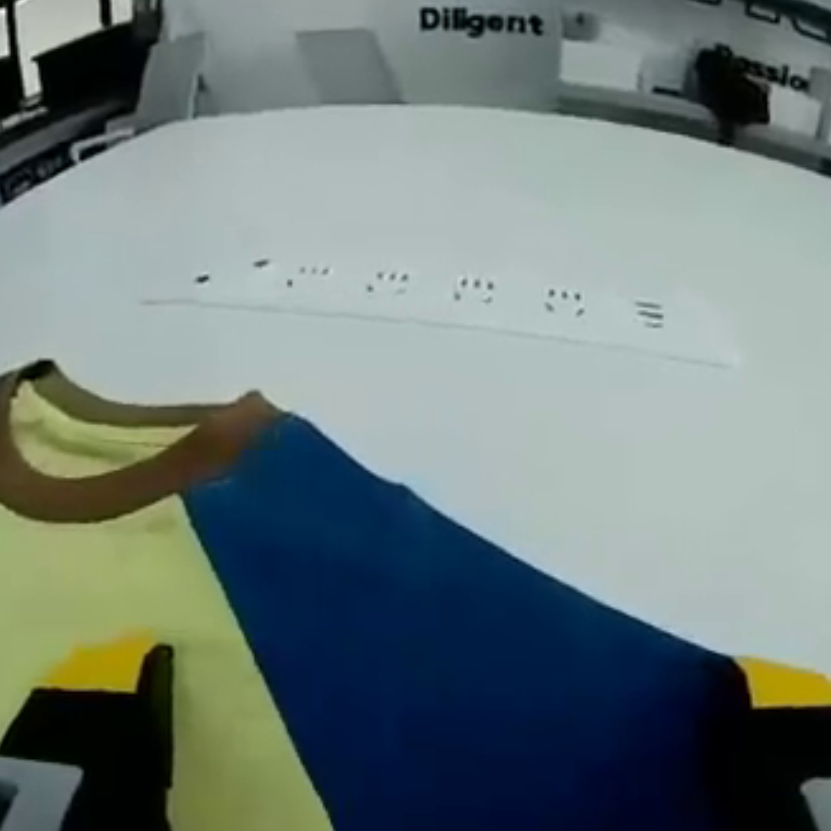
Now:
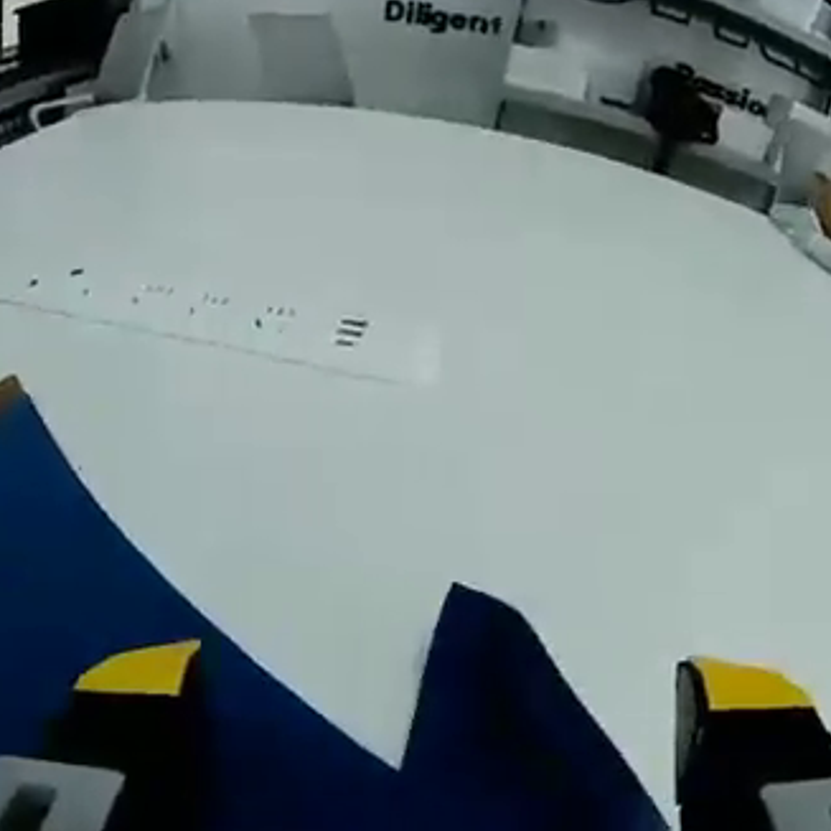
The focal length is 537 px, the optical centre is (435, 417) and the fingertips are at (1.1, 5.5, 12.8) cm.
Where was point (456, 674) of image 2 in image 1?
out of view
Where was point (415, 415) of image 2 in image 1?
[760, 392]
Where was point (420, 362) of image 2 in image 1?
[721, 337]
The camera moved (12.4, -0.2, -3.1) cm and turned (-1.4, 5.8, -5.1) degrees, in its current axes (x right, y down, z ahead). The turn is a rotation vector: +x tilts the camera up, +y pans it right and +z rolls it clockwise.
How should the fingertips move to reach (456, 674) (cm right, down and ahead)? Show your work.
Same point in image 1: out of view, so can't triangulate
Depth by eye ~ 15.0 cm
Right of the camera ~ 0.6 cm
Down from the camera ~ 7.8 cm
Offset = (right, down, depth) - fingertips = (0.6, 7.8, 15.0) - (1.1, 5.5, 12.8) = (-0.5, 2.3, 2.2) cm
Between the fingers? no
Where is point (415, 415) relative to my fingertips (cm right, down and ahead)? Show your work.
Same point in image 1: (760, 392)
Lens distortion: too large to triangulate
Depth by eye ~ 23.5 cm
Right of the camera = (x - centre x) * depth / focal length = (415 - 435) * 23.5 / 537 = -0.9 cm
Down from the camera = (y - centre y) * depth / focal length = (415 - 417) * 23.5 / 537 = -0.1 cm
Offset = (right, down, depth) - fingertips = (-0.9, -0.1, 23.5) - (1.1, 5.5, 12.8) = (-2.0, -5.6, 10.7) cm
Between the fingers? no
